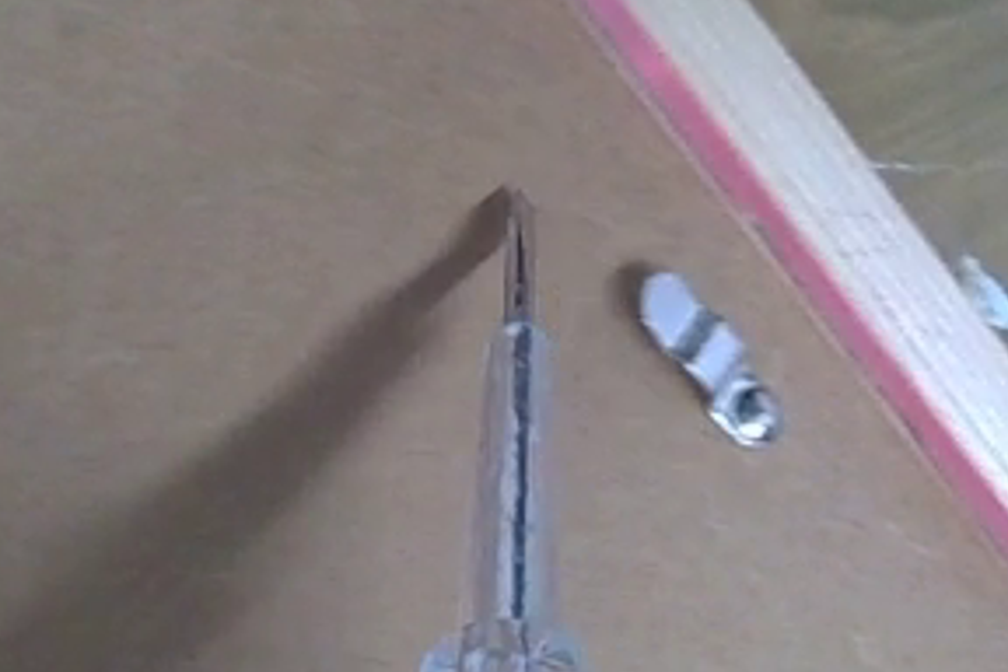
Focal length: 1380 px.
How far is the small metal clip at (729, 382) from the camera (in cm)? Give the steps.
True span: about 2.5 cm
Opposite edges: (650, 278), (773, 440)
Span in pixels = sqrt((773 - 650)^2 + (440 - 278)^2) = 203 px
Depth = focal length * true span / span in pixels = 1380 * 2.5 / 203 = 17.0 cm
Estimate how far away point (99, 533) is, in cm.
13.6
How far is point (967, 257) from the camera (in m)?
0.18
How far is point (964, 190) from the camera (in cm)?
18.7
